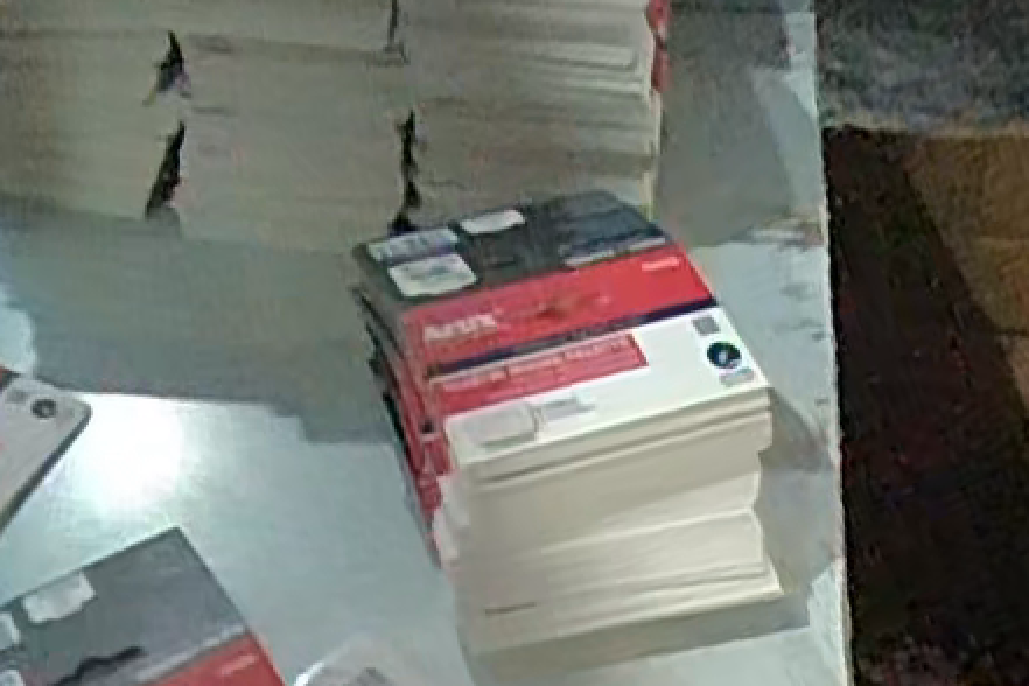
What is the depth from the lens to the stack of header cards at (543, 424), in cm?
46.8
